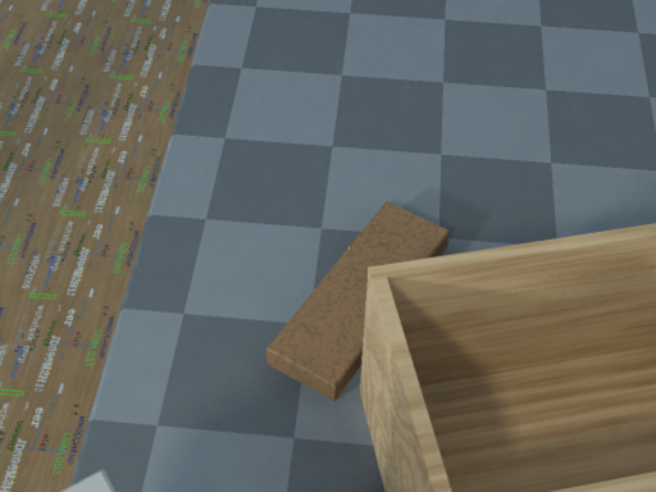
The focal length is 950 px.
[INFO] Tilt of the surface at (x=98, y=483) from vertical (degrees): 88°
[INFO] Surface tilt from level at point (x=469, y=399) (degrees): 0°
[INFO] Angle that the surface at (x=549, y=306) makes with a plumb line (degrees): 0°
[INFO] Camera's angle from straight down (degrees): 39°
